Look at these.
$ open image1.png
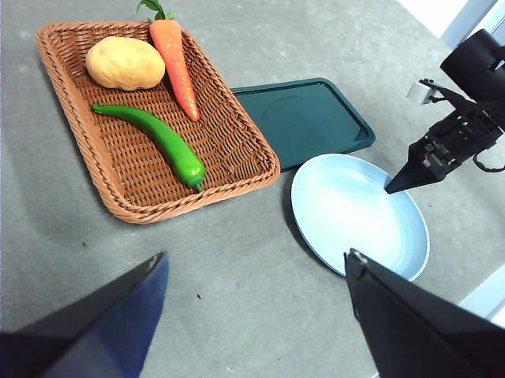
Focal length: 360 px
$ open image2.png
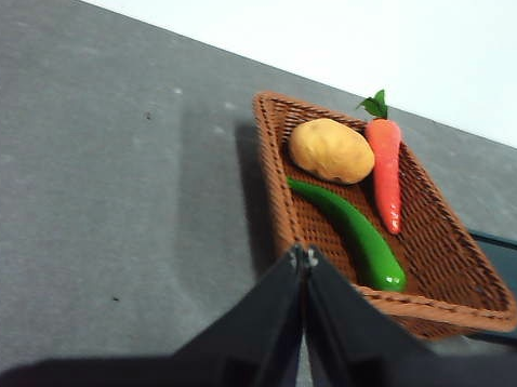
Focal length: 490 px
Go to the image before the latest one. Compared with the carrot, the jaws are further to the right in the image.
